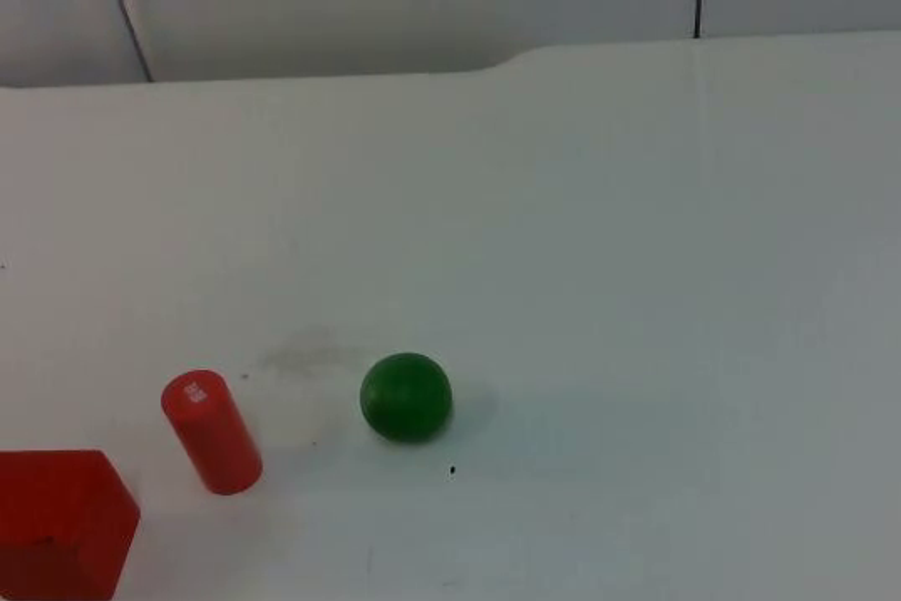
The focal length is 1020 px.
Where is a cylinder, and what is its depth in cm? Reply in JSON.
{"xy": [211, 432], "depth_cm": 45.5}
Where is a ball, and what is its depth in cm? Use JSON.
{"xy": [406, 397], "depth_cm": 48.0}
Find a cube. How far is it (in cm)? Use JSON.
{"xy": [62, 524], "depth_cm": 42.3}
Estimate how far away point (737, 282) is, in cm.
56.7
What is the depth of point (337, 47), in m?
0.750
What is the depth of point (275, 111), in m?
0.706
